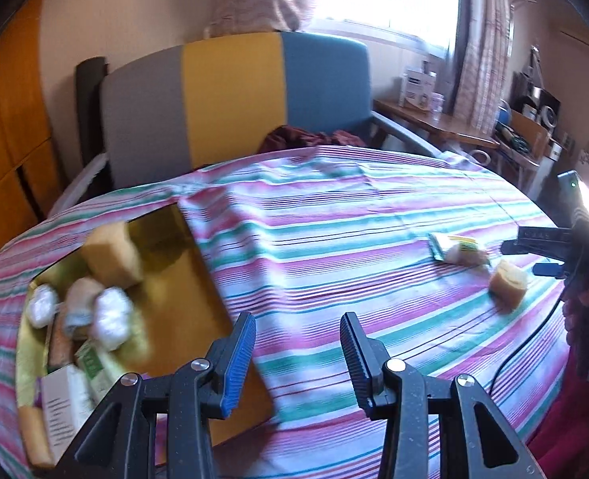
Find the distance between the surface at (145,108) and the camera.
69.5 cm.
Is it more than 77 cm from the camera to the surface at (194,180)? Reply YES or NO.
NO.
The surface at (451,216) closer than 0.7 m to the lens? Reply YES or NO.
YES.
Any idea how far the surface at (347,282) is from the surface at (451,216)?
26.1 cm.
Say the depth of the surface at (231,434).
14.1 cm.
